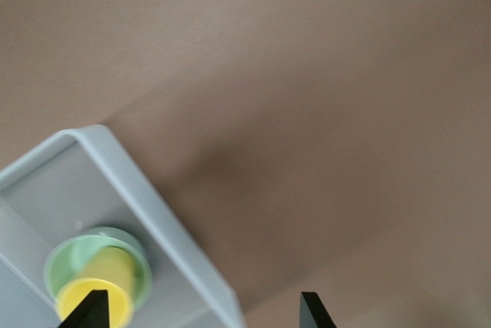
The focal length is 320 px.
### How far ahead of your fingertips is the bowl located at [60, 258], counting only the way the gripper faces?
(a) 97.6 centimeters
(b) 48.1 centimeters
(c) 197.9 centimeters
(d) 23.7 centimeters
(d)

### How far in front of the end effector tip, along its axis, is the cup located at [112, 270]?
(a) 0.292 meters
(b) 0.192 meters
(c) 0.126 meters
(b)

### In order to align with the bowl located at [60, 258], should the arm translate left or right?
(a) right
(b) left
(b)

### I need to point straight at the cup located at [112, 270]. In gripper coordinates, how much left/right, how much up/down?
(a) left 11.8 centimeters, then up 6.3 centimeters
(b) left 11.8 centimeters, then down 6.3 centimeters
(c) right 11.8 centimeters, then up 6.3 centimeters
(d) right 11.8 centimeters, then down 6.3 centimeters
(b)

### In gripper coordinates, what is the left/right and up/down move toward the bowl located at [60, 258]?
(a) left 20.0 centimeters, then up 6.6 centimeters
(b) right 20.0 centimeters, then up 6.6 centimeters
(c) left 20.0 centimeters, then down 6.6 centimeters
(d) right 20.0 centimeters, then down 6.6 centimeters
(c)

